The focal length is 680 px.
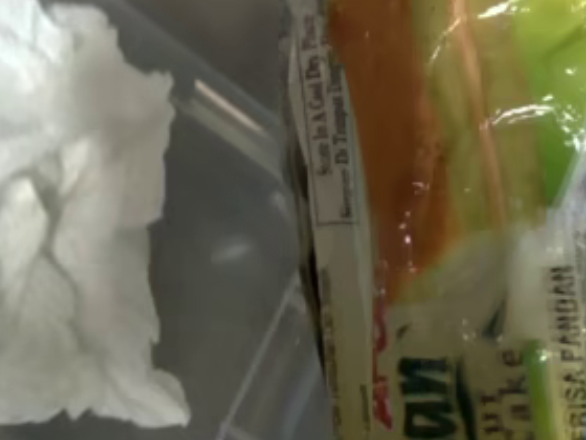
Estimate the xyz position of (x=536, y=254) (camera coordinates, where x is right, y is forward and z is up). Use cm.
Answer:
(3.2, 8.5, -0.4)

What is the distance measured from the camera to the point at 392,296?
84 millimetres

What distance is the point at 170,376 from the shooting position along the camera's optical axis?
0.185 meters

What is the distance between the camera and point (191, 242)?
0.214 meters

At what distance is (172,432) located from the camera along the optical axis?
200 millimetres

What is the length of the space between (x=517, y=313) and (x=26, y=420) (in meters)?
0.128

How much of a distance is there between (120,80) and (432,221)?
11.9 cm

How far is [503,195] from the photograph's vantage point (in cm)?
8.5

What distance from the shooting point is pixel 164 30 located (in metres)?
0.223

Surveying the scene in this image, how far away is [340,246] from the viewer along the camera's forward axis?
0.081m

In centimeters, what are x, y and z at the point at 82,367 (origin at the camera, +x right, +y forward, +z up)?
(-5.0, 16.7, -3.6)

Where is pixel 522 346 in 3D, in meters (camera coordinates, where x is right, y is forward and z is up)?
(0.030, 0.085, -0.016)

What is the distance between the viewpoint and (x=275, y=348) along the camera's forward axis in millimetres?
219

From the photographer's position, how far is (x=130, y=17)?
0.218 metres

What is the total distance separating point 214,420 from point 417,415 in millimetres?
133
